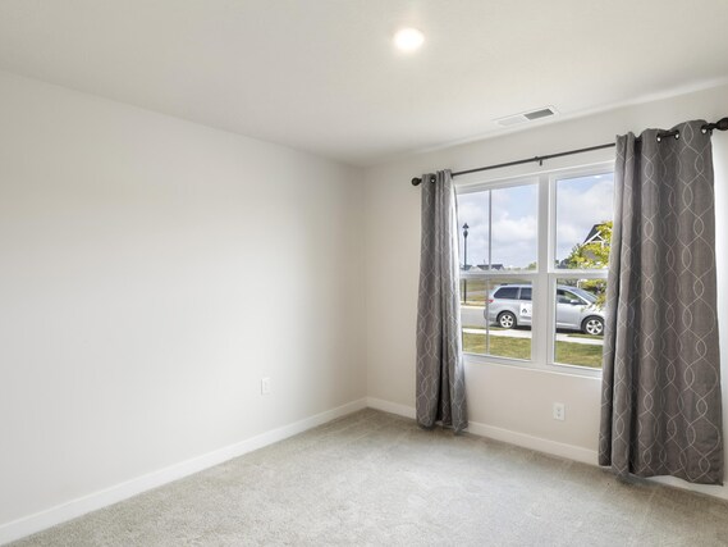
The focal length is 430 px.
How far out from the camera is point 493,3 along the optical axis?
167 centimetres

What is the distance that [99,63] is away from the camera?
2.13 meters

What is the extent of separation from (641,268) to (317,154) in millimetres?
2572

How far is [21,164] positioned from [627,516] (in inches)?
144

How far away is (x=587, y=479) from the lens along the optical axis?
8.83 feet

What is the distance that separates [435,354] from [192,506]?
200 centimetres

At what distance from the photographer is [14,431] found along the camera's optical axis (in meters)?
2.21

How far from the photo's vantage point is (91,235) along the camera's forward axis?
2.48 meters

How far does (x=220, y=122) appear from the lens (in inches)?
116

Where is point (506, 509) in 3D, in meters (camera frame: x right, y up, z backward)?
(0.79, -1.31, -2.40)

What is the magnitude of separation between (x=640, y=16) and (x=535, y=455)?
8.78 ft

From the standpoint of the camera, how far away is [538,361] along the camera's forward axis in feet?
10.5

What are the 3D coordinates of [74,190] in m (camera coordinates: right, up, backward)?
(-1.60, 0.46, -2.42)

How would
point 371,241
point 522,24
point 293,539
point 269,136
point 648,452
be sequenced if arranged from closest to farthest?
point 522,24, point 293,539, point 648,452, point 269,136, point 371,241

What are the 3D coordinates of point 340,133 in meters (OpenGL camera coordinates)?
(-0.17, 1.03, -3.22)

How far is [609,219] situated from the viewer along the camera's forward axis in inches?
115

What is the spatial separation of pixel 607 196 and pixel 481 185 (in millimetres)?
913

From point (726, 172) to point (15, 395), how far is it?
157 inches

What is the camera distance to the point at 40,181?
2299 mm

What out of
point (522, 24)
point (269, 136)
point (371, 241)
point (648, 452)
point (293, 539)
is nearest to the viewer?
point (522, 24)

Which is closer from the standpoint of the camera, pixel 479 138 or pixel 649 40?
pixel 649 40

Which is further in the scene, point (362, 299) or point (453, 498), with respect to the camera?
point (362, 299)

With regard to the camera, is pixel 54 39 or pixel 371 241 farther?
pixel 371 241
